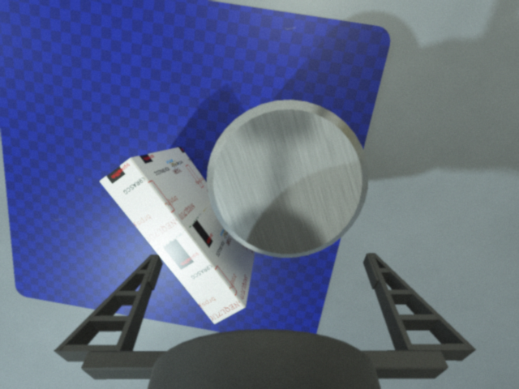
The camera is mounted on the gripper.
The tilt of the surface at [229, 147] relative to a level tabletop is 1°.
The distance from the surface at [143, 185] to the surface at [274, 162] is 3.2 inches.
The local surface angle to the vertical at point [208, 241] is 0°.
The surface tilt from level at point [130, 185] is 0°.
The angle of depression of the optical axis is 75°.
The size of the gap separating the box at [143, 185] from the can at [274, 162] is 1.2 inches.
